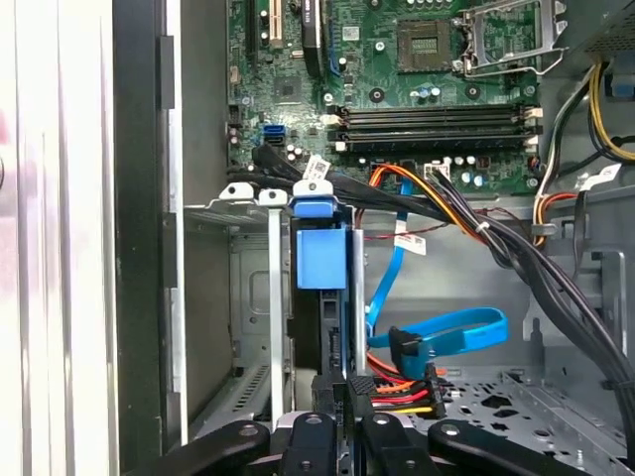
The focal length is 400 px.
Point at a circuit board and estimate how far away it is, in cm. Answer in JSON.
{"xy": [373, 73], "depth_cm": 31.2}
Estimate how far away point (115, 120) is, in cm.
16.2
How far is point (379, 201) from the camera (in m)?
0.252
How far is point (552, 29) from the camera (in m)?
0.279
